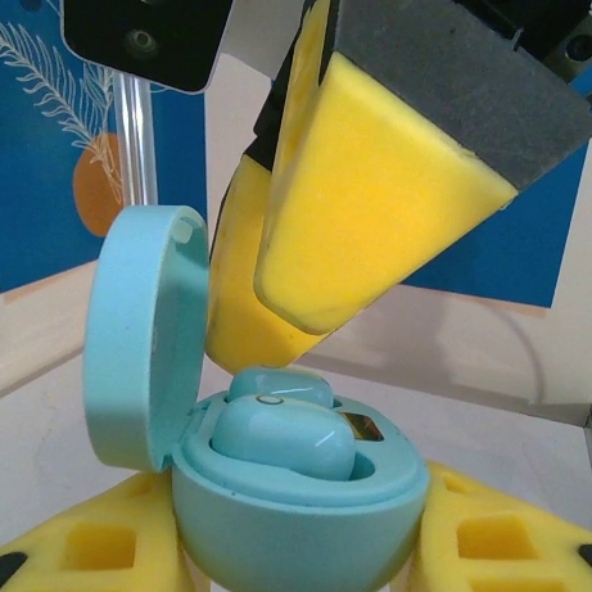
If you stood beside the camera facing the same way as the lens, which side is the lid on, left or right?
left
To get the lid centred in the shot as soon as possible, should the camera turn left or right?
left
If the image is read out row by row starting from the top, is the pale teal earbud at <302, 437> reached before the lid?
no
